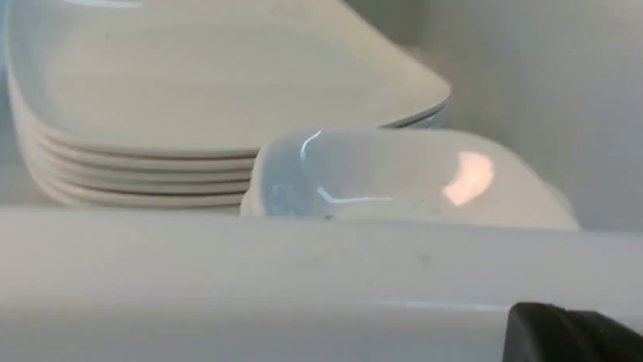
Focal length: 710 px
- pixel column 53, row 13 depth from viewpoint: 0.464m
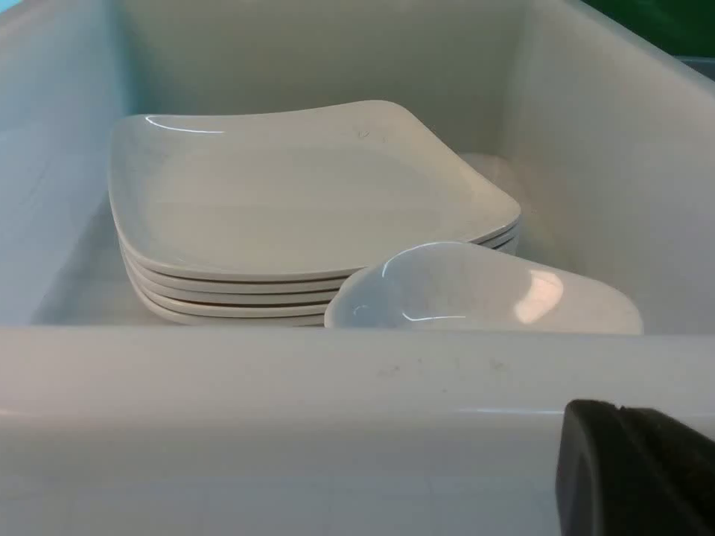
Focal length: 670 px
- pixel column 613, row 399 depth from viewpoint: 0.140m
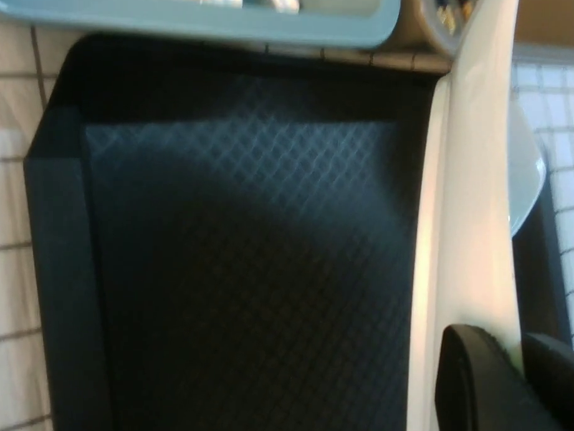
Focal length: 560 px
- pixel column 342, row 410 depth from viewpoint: 0.369m
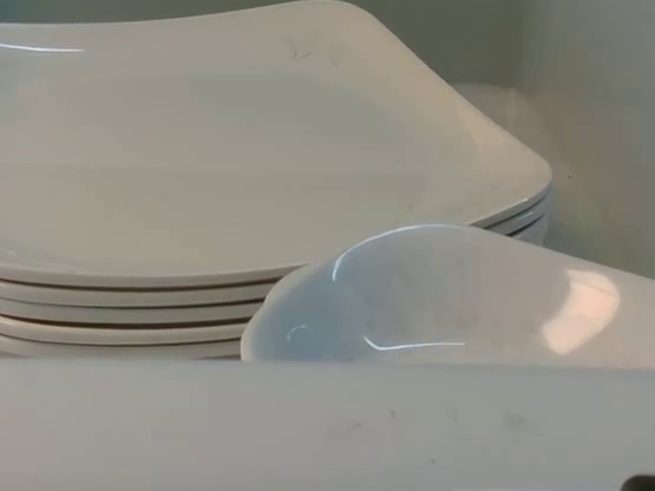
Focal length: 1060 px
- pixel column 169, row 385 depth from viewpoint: 0.141m
